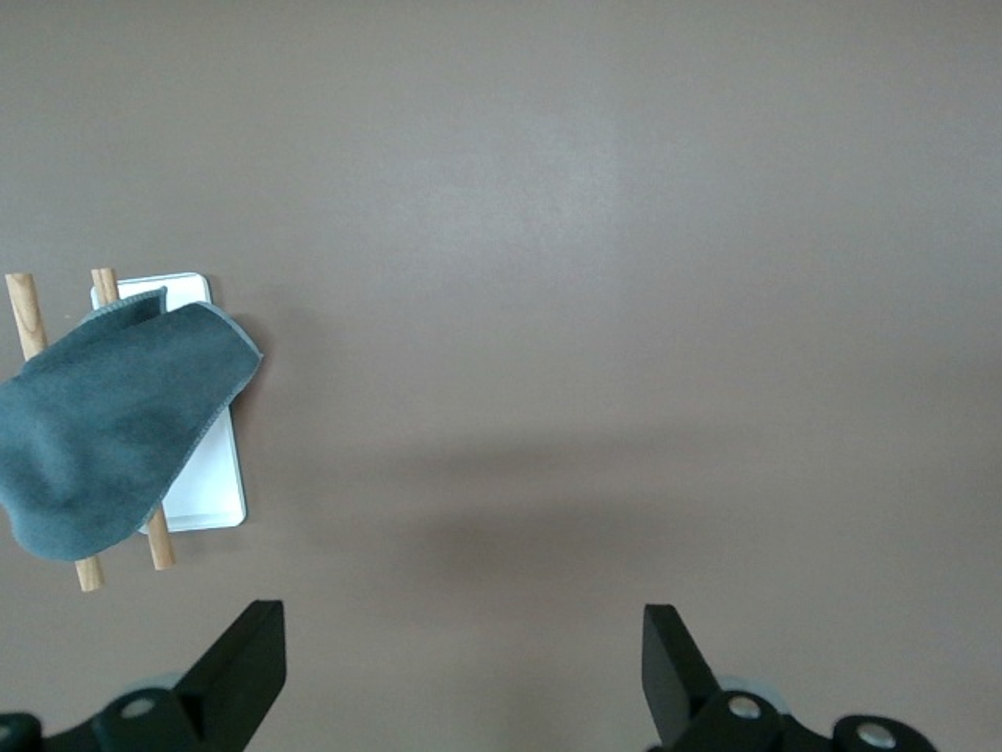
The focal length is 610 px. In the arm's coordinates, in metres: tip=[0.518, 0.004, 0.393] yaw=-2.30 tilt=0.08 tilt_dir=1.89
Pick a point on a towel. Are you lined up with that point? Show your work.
Towel: at (105, 414)
Going straight down, the gripper lands at: (513, 380)
Error right in the picture ≈ -0.299 m
Error up in the picture ≈ -0.002 m
Picture right, in the arm's axes = (cos(yaw), sin(yaw)) = (cos(-2.30), sin(-2.30)) = (-0.666, -0.746)
Picture up, in the arm's axes = (-sin(yaw), cos(yaw)) = (0.746, -0.666)
Move = error right · picture right + error up · picture up = -0.299 · (-0.666, -0.746) + (-0.002) · (0.746, -0.666) = (0.198, 0.224) m
Target = tip + move = (0.518, 0.004) + (0.198, 0.224) = (0.716, 0.228) m
Distance to move = √(0.198² + 0.224²) = 0.299 m
Lined up (within 0.02 m)? 0.299 ≥ 0.02, so no
